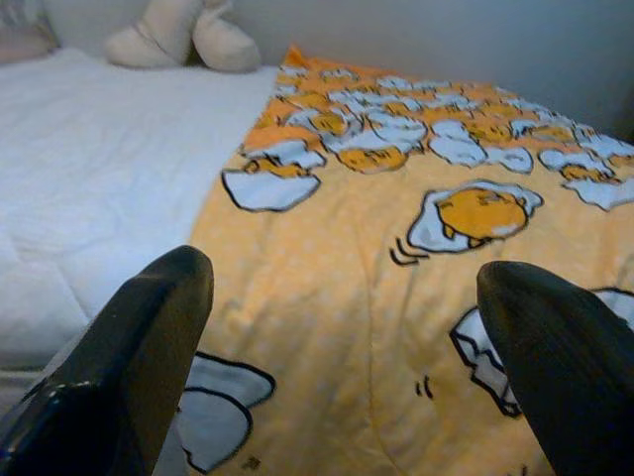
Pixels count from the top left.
Now determine: point (462, 406) or point (521, 211), which is farther from the camera? Answer: point (521, 211)
Measure the straight-line distance from point (528, 375) to point (521, 211). Answer: 0.524m
how far point (399, 410) from point (391, 192) Answer: 0.282m
How distant is point (578, 207) from point (462, 406)? Answer: 0.344m
Range to point (578, 207)? Answer: 0.569m
Would point (391, 192) be farther from the viewpoint than point (528, 375)? True or false? Answer: true
Can you tell how far point (399, 410) is from the camera? Answer: 0.409m
Report the depth value at point (606, 225). Answer: 0.533m
